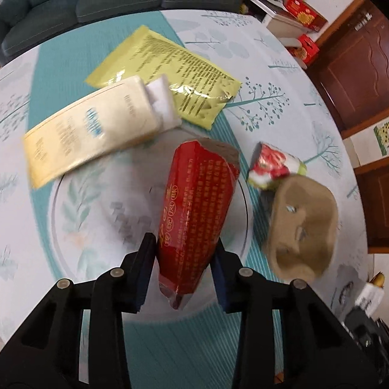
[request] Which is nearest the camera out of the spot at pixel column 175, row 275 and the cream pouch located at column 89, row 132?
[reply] The spot at pixel column 175, row 275.
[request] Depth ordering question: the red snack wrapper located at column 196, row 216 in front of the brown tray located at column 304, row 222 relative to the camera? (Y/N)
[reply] Y.
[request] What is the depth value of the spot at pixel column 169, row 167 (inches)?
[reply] Around 6.7 inches.
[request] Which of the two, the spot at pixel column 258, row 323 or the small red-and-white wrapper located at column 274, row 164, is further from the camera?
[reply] The small red-and-white wrapper located at column 274, row 164.
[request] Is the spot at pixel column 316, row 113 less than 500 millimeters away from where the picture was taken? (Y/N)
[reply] Y.
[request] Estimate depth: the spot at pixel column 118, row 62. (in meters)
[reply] Around 0.146 meters.
